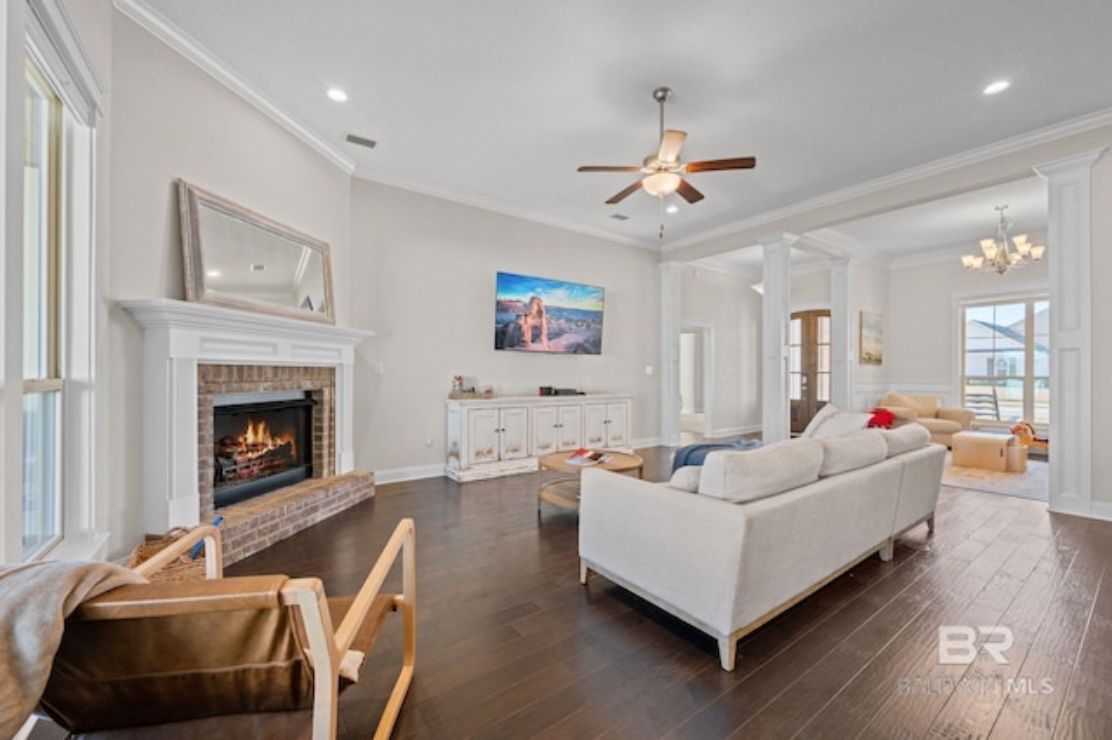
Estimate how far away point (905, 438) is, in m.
3.047
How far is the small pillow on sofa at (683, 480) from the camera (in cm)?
215.0
